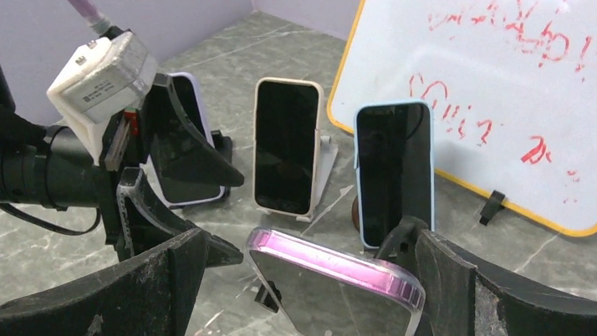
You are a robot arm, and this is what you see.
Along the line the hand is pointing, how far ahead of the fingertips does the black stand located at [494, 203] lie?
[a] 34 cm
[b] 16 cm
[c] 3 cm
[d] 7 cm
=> [b]
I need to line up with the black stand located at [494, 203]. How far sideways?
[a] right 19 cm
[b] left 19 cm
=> [a]
